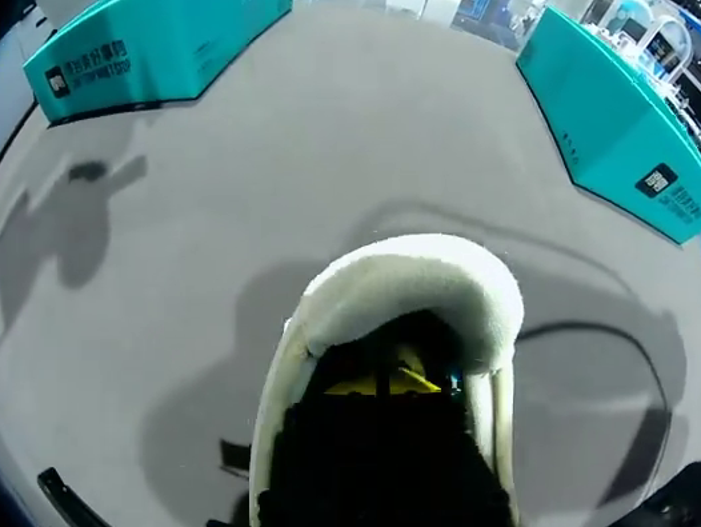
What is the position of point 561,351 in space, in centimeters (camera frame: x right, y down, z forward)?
(15.5, 6.7, 15.9)

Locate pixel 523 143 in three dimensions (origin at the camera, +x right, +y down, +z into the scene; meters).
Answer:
(0.181, -0.130, 0.241)

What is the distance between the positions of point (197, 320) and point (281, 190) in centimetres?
10.3

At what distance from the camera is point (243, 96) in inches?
8.93

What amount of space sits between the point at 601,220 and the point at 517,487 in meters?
0.279

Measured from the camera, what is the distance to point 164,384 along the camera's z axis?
133 mm

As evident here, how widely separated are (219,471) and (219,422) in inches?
1.27

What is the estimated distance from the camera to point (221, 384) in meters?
0.138

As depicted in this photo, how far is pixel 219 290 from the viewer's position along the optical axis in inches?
6.26

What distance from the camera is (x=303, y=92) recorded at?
0.766 ft

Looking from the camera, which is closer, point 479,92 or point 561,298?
point 561,298

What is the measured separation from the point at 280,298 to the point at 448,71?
1.079 feet

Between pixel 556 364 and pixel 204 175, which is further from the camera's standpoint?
pixel 204 175

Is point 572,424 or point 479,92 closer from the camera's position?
point 572,424

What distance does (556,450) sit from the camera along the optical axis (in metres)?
0.129

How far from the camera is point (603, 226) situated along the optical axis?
0.702 ft

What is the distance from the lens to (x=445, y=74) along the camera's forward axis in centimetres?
27.7
